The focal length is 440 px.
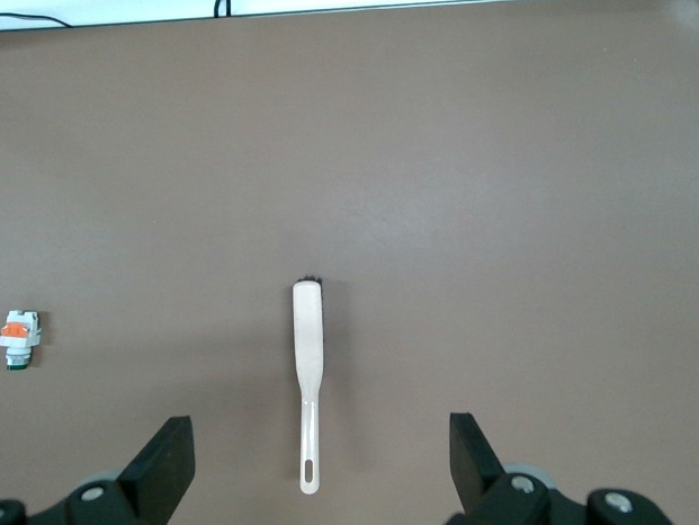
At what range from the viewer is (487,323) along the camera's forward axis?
0.639 m

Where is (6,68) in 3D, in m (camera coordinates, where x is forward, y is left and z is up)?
(0.633, 0.501, 0.284)

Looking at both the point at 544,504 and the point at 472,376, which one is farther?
the point at 472,376

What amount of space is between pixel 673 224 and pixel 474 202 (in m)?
0.298

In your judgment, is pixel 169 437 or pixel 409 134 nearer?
pixel 169 437

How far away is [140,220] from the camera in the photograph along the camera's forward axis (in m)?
0.637

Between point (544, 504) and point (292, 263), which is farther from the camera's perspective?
point (292, 263)

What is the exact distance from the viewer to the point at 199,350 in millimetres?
640

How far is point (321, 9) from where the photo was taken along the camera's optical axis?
2.075ft

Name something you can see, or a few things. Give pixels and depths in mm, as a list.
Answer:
- brush (308,352): 594 mm
- white block (18,339): 609 mm

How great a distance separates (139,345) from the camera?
64.0 centimetres

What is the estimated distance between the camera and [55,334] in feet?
2.099

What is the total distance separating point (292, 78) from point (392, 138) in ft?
0.558

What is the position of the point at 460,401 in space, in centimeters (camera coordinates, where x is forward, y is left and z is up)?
(64.1, -16.4, -20.5)

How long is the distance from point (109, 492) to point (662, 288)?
29.37 inches

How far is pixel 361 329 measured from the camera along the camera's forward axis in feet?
2.097

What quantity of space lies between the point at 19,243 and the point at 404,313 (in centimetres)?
57.6

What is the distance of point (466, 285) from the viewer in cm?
63.8
